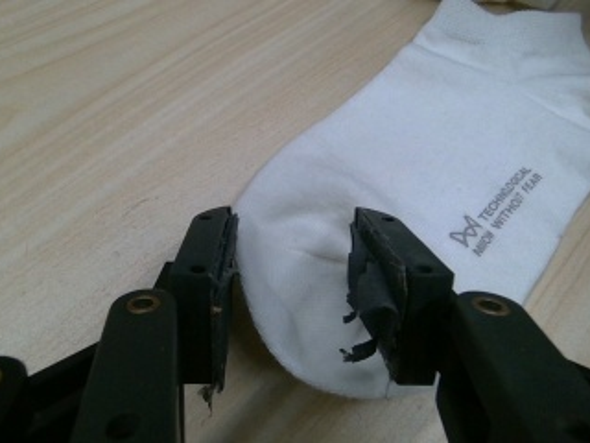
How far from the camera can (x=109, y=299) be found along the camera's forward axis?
10.1cm

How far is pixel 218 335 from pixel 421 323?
1.42 inches

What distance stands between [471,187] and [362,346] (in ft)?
0.198

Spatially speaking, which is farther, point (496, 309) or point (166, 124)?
point (166, 124)

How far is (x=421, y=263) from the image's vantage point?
0.248 feet

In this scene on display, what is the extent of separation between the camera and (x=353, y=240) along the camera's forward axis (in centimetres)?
9.6

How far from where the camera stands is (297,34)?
16.1 centimetres

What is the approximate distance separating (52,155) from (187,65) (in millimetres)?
58

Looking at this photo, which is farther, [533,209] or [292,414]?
[533,209]

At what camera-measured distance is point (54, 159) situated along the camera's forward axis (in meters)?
0.119

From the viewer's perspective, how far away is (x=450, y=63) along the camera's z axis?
6.25 inches

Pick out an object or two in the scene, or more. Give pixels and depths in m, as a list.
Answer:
- sock [423, 174]: 0.119 m

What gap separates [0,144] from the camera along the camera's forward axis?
11.9 centimetres

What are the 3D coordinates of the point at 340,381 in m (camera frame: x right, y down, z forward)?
(0.009, 0.034, 0.086)

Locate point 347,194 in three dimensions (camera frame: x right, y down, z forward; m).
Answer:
(0.014, -0.007, 0.108)

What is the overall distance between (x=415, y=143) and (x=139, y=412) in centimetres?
10.8

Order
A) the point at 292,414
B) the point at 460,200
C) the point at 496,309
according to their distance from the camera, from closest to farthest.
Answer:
the point at 496,309 → the point at 292,414 → the point at 460,200

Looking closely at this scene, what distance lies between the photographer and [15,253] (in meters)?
0.104
